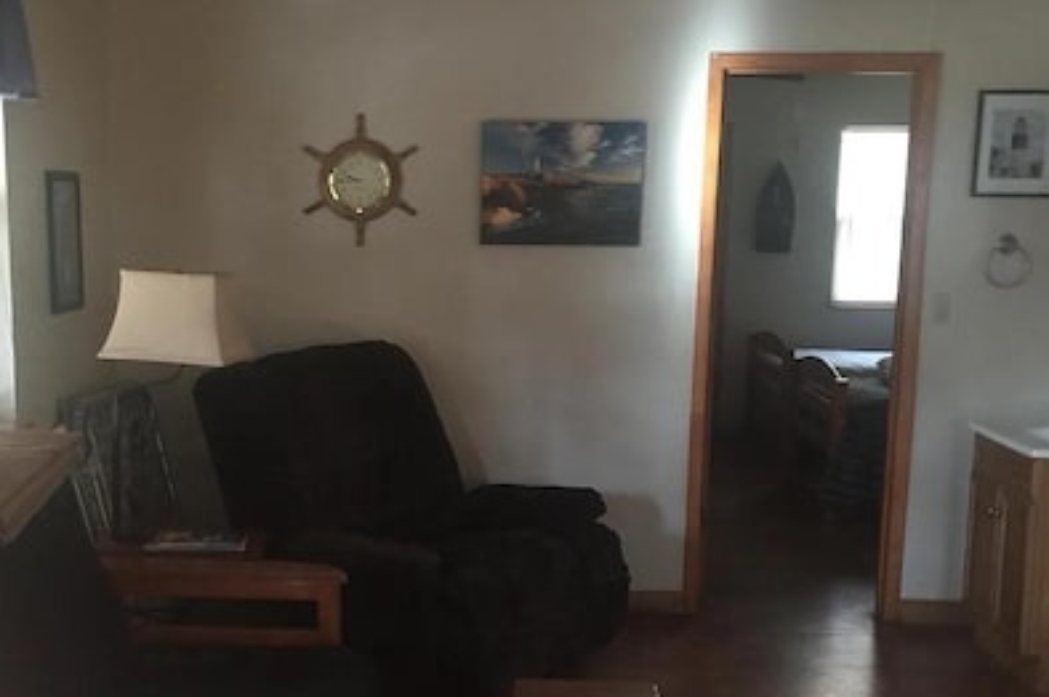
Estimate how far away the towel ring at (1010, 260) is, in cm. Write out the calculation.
Edge pixels: (1007, 231), (1007, 289)
Actual span ≈ 20.0 cm
Apparent span = 289 − 231 = 58 px
Focal length ≈ 1410 px
Distance from the camera = focal length × actual span / apparent span = 1410 × 20.0 / 58 = 486.2 cm
